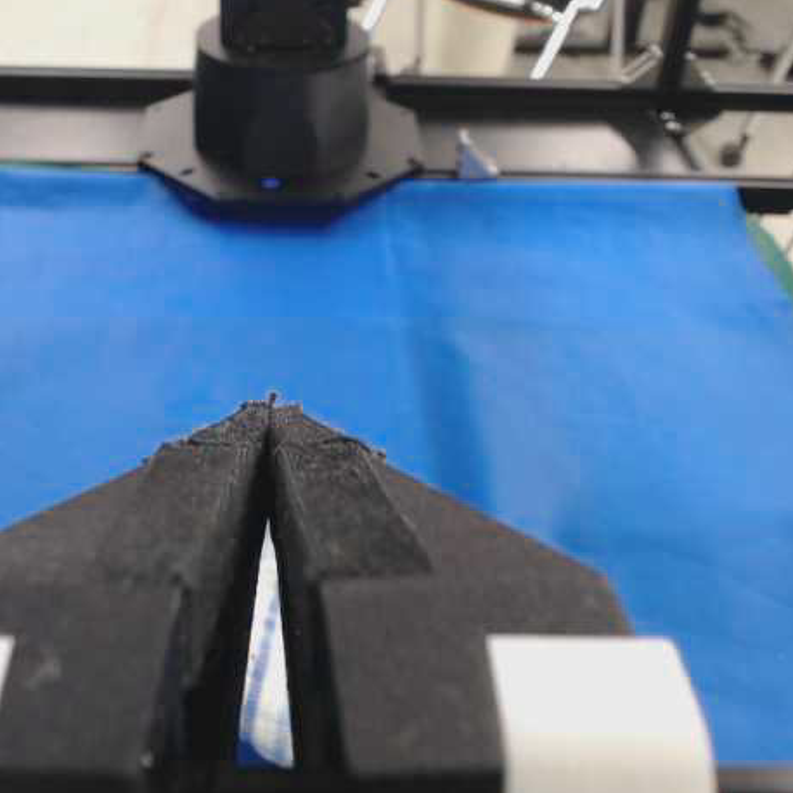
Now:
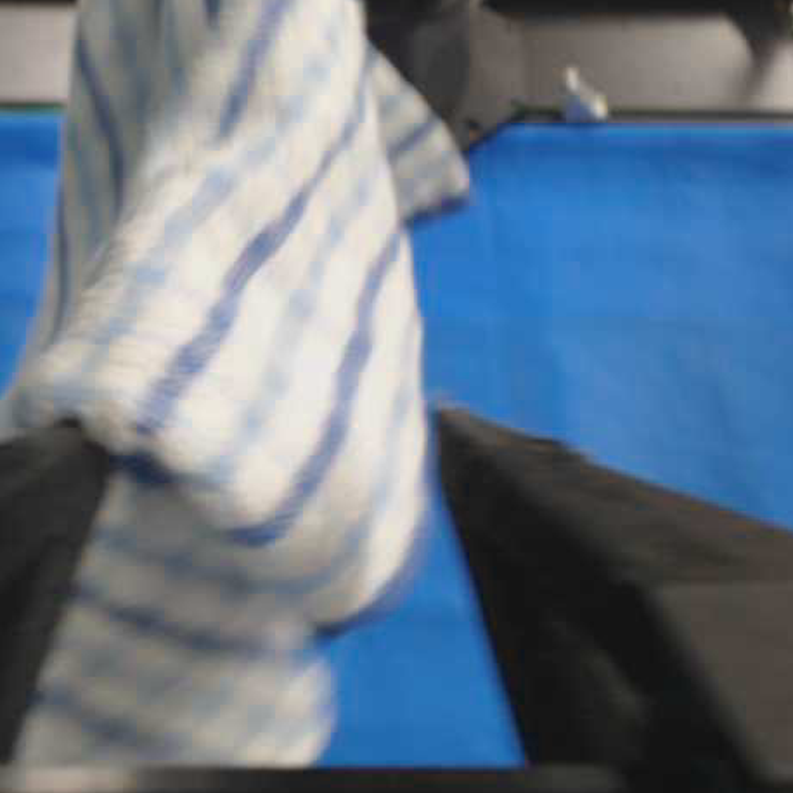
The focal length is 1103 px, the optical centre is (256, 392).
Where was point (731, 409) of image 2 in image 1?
[635, 384]
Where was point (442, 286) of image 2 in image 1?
[346, 296]
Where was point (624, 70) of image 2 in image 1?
[512, 149]
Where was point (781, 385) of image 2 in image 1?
[681, 366]
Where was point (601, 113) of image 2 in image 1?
[493, 171]
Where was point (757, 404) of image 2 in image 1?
[659, 380]
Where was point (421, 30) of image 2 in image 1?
[321, 75]
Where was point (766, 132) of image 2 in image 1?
[646, 187]
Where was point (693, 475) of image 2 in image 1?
[602, 433]
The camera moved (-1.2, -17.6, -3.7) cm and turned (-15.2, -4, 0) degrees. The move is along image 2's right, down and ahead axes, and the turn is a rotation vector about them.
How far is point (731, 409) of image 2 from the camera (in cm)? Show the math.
Match in image 1: (635, 384)
Lens distortion: small
Without the rotation = (635, 384) rotated by (15.2, 4, 0) degrees = (741, 79)
Disparity in y = 79 - 409 = -330 px
Pixels from centre = 79 - 392 = -313 px
Depth = (focal length * move down - pixels from centre * move ahead) / disparity = (1103 * (-17.6) - (-313) * (-3.7)) / (-330) = (-19412.8 - 1158.1) / (-330) = -20570.9 / (-330) = 62.3 cm
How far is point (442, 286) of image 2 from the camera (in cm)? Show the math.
Match in image 1: (346, 296)
Lens distortion: small
Without the rotation = (346, 296) rotated by (15.2, 4, 0) degrees = (433, -16)
Disparity in y = -16 - 286 = -302 px
Pixels from centre = -16 - 392 = -408 px
Depth = (focal length * move down - pixels from centre * move ahead) / disparity = (1103 * (-17.6) - (-408) * (-3.7)) / (-302) = (-19412.8 - 1509.6) / (-302) = -20922.4 / (-302) = 69.3 cm
